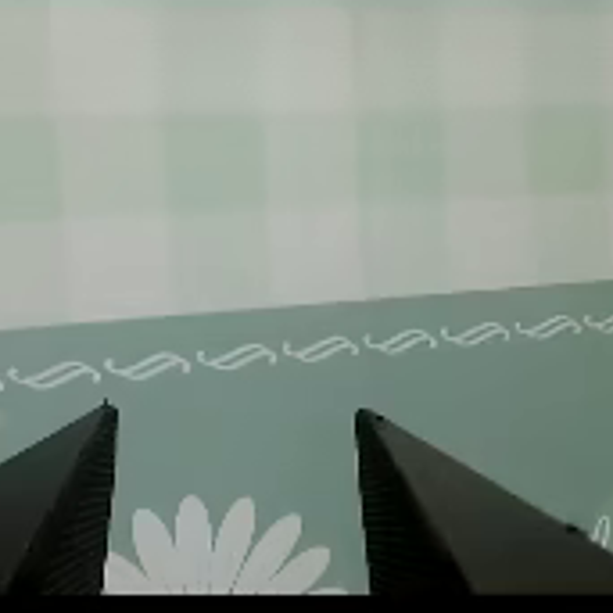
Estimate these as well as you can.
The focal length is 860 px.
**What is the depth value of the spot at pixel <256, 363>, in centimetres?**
33.6 cm.

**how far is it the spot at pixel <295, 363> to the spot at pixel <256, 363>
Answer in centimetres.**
1.6 cm.

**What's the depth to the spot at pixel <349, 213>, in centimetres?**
34.7 cm.

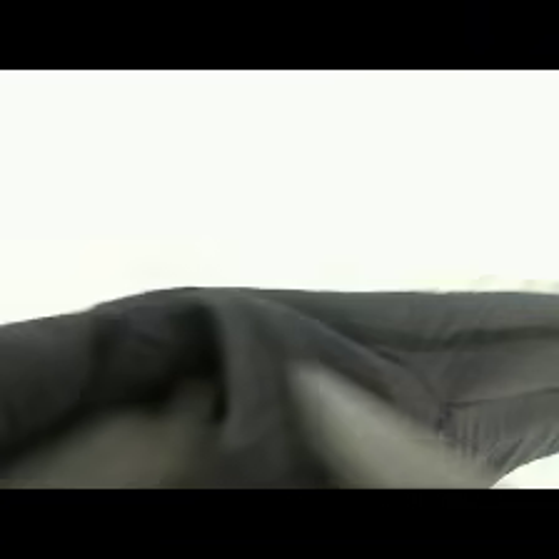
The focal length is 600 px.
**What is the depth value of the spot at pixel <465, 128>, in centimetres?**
30.1 cm.

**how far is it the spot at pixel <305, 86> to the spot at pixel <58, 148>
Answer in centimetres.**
9.5 cm.

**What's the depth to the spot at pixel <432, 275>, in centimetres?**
32.8 cm.

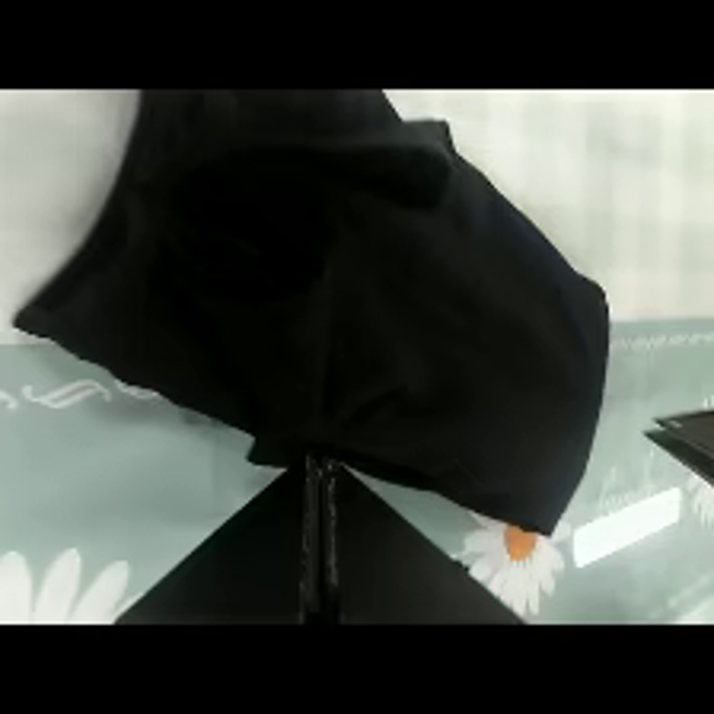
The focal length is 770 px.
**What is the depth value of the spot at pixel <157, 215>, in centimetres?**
29.4 cm.

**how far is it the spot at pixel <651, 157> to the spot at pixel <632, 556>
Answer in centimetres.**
30.2 cm.

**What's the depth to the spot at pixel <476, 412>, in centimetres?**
43.4 cm.

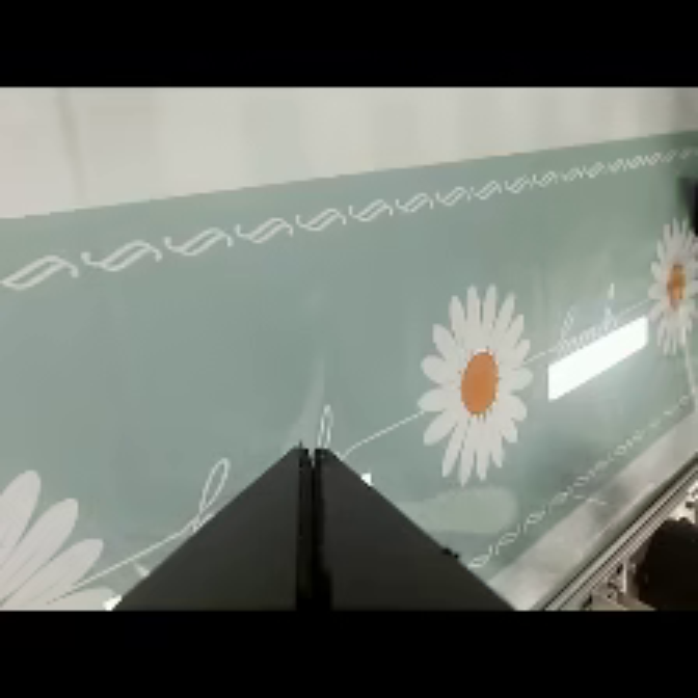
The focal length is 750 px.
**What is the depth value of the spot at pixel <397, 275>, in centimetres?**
38.4 cm.

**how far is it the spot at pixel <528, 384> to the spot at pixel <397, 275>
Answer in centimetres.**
14.9 cm.

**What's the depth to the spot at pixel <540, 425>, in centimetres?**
50.0 cm.

